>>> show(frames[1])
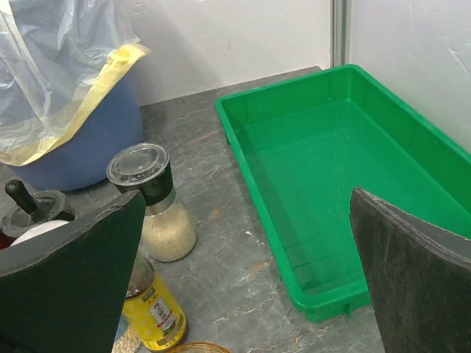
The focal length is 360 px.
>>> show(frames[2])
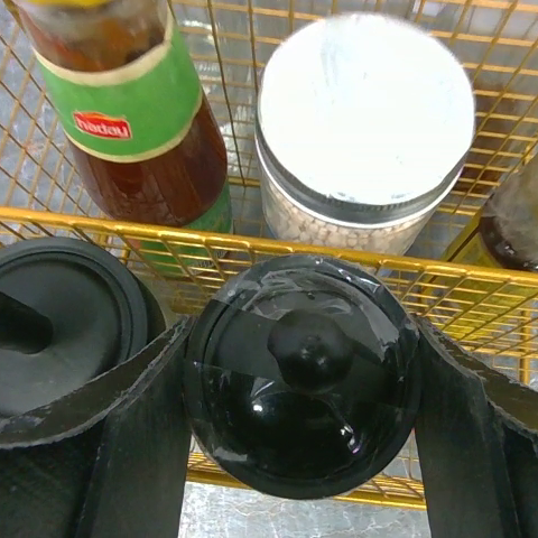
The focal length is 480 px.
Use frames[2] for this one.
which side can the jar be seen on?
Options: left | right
right

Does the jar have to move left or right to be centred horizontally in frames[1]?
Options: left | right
right

